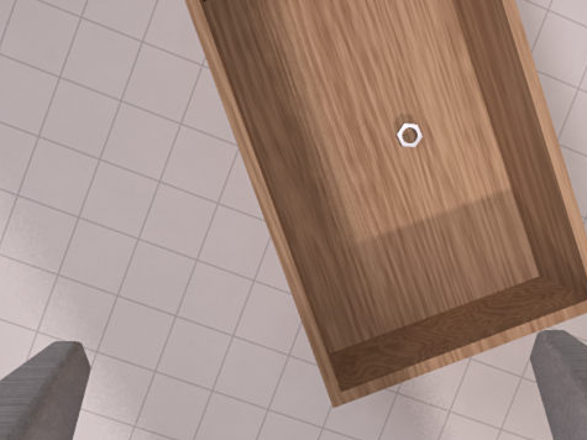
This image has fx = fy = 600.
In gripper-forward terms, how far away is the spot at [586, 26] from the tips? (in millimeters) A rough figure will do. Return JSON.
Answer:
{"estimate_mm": 180}
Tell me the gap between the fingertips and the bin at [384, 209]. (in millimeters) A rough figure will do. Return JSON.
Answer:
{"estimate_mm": 146}
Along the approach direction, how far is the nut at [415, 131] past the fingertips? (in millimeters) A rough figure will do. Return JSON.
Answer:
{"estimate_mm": 145}
